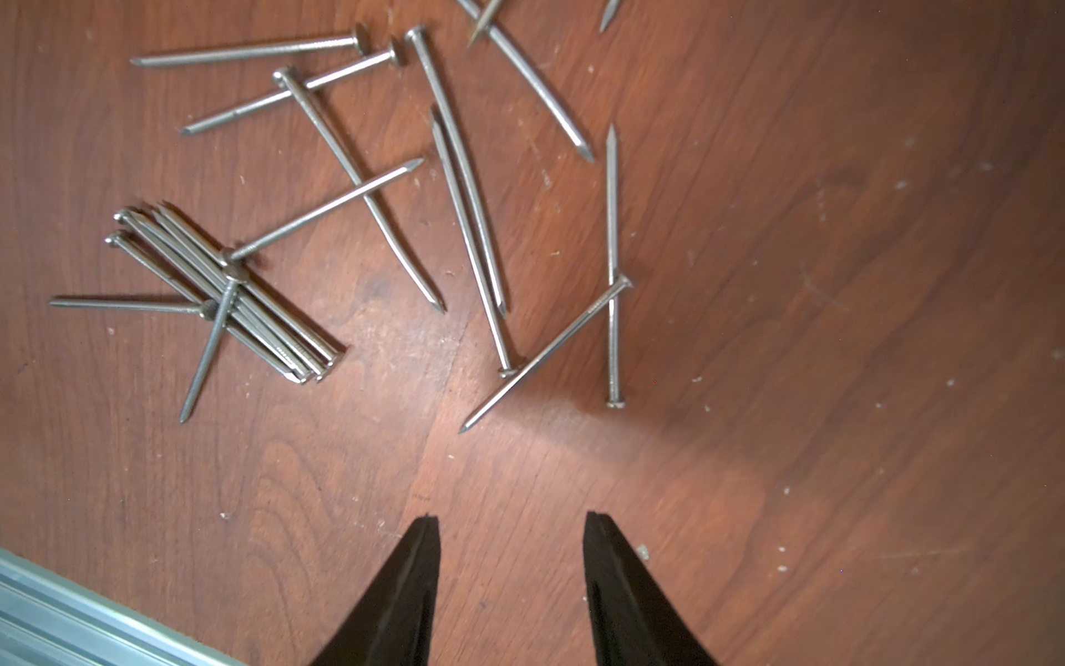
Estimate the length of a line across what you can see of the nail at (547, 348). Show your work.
True size ≈ 6.9 cm
Opposite edges: (463, 422), (627, 278)
Size in pixels = sqrt((627 - 463)^2 + (422 - 278)^2) = 218 px
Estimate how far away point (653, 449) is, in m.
0.122
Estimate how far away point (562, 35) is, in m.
0.092
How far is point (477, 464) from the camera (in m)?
0.133
